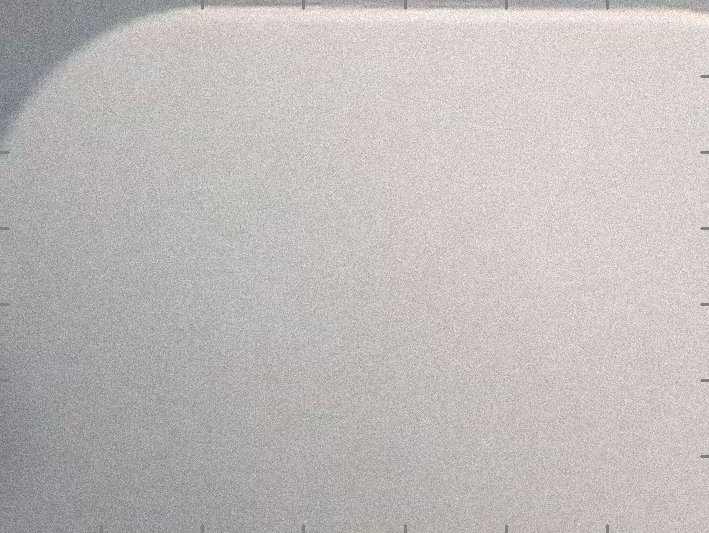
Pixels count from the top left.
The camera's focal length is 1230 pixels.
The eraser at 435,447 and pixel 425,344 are 0.7 cm apart.
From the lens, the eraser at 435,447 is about 8.6 cm away.
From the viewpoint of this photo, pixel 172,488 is 8.9 cm away.
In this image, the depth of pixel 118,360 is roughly 9.0 cm.
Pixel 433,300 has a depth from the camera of 8.6 cm.
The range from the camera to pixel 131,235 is 8.9 cm.
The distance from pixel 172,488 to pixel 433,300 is 2.2 cm.
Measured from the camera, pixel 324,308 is 8.7 cm away.
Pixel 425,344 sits 8.6 cm from the camera.
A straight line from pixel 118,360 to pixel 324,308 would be 1.5 cm long.
